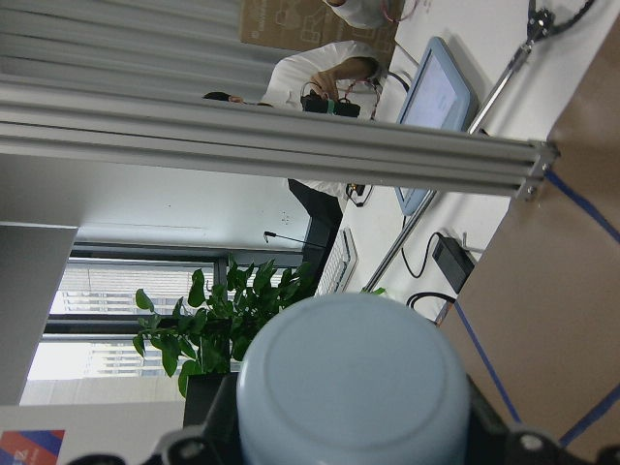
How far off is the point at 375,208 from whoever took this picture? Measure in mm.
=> 1162 millimetres
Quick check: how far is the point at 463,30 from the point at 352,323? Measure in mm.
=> 840 millimetres
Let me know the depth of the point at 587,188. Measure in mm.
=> 460 millimetres
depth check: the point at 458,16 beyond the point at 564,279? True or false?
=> true
